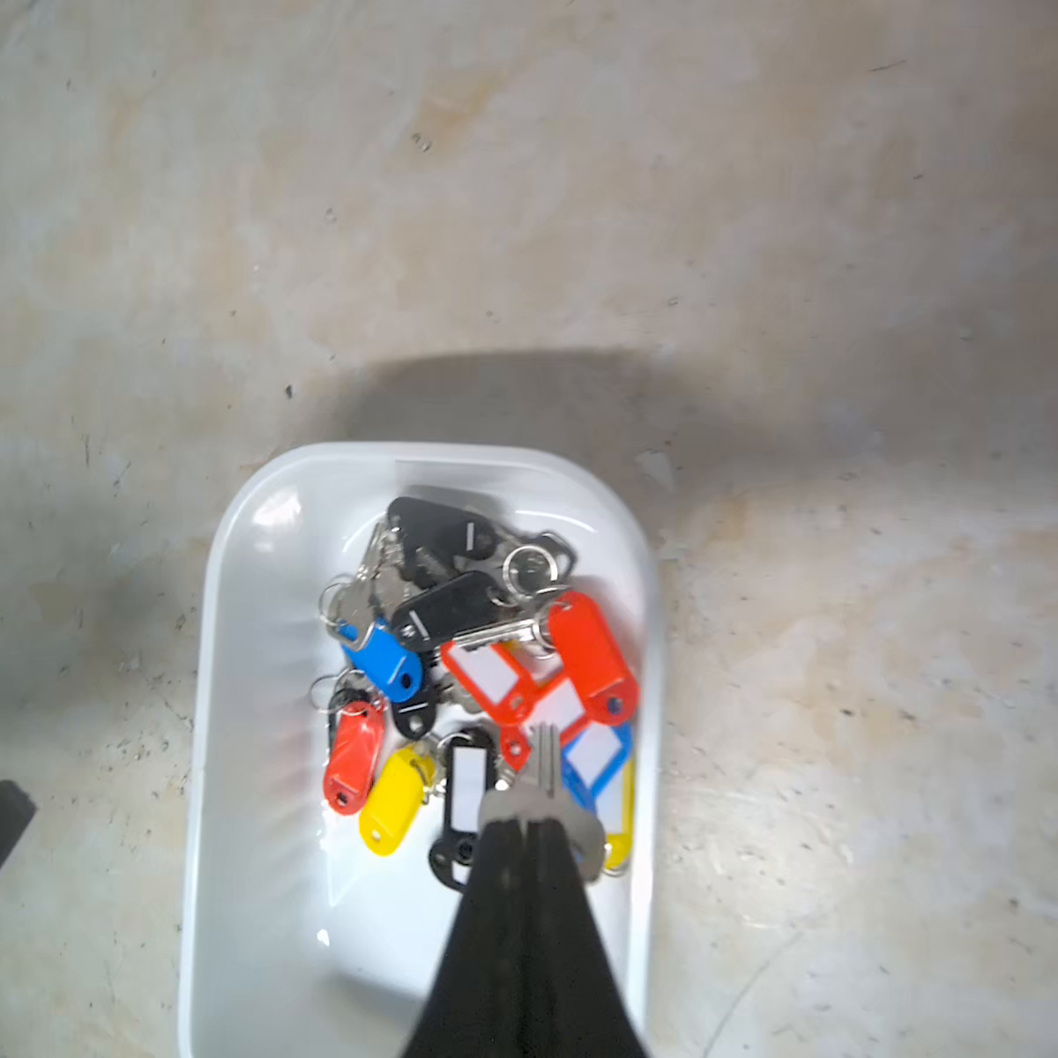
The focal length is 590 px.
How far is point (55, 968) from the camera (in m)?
0.317
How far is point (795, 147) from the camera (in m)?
0.224
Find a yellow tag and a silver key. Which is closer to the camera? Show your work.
Yellow tag: at (406, 780), depth ≈ 25.3 cm
Silver key: at (535, 799), depth ≈ 11.6 cm
Comparison: 11.6 < 25.3
Answer: silver key
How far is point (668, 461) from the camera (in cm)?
23.4
